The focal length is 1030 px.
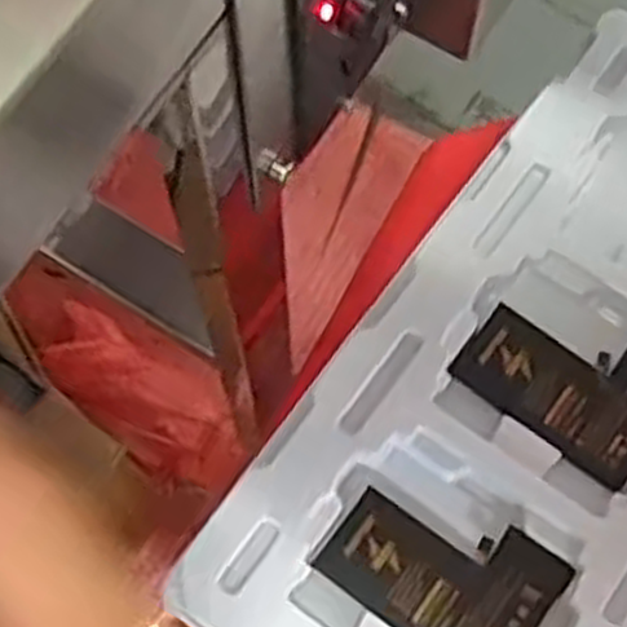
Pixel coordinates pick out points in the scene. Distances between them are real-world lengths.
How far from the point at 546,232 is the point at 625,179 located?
0.045 m

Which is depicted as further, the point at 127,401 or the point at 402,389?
the point at 127,401

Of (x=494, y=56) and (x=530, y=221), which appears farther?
(x=494, y=56)

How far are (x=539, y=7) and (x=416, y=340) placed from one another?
0.846 m

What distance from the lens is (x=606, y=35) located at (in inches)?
17.89

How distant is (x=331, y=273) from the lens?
3.178ft

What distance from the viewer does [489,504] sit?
1.288ft

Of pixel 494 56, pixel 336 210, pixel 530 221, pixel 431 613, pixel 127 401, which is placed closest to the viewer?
pixel 431 613

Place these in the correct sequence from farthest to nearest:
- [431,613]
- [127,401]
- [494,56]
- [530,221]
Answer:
1. [494,56]
2. [127,401]
3. [530,221]
4. [431,613]

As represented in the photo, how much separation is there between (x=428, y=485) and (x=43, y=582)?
0.851ft

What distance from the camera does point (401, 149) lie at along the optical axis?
39.53 inches

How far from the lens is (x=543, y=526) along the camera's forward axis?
1.255ft

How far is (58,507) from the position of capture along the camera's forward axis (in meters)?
0.161

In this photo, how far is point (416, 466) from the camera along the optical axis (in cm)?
39.7

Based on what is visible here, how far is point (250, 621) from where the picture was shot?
36.5 centimetres

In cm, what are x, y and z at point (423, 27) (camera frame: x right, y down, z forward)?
(4.3, -11.1, 40.3)

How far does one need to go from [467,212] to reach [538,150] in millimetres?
41

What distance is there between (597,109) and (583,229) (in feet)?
0.182

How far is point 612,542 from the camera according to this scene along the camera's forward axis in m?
0.375

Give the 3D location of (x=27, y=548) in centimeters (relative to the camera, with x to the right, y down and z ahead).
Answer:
(-4.3, 3.5, 15.4)

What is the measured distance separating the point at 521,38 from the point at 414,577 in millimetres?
912

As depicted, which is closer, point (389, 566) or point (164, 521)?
point (389, 566)

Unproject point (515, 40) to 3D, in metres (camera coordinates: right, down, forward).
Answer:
(0.228, -0.307, 1.168)
